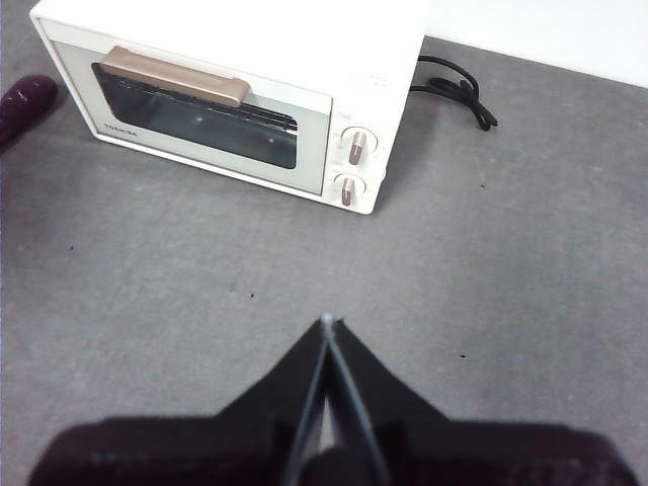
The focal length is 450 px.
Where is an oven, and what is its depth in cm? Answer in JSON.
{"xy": [233, 95], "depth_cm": 41.5}
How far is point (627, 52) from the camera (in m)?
0.73
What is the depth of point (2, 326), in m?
0.48
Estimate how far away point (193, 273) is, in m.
0.54
